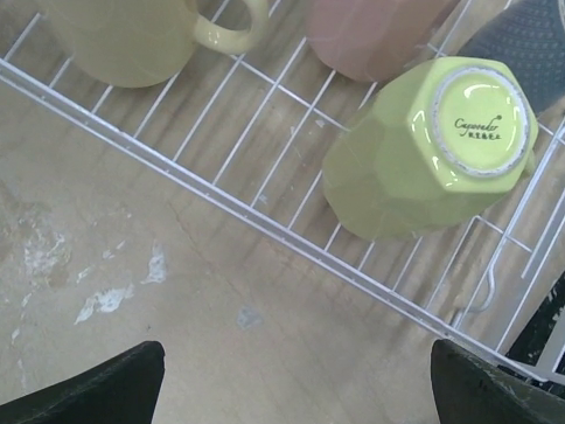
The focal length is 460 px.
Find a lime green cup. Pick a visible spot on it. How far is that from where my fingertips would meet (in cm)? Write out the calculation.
Where the fingertips would meet: pixel (295, 354), depth ≈ 14.8 cm
Lime green cup: pixel (440, 144), depth ≈ 18.5 cm
Ahead = object depth - fingertip depth = 18.5 - 14.8 = 3.7 cm
Right of the fingertips ≈ 5.7 cm
Down from the fingertips ≈ -7.9 cm
Total distance = √(ahead² + right² + down²) = √(3.7² + 5.7² + (-7.9)²) = 10.4 cm
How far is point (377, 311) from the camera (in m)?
0.343
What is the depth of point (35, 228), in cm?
29.2
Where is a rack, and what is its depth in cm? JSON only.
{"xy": [241, 130], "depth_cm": 32.3}
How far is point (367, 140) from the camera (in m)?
0.217
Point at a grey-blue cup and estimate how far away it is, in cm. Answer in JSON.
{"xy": [552, 36], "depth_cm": 23.4}
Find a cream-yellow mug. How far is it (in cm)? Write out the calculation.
Location: (126, 39)
Opposite edges: (60, 40), (259, 40)
Size in pixels = 259 - 60 = 199 px
Real size ≈ 10.1 cm
Depth = focal length · real size / size in pixels = 460 · 10.1 / 199 = 23.3 cm
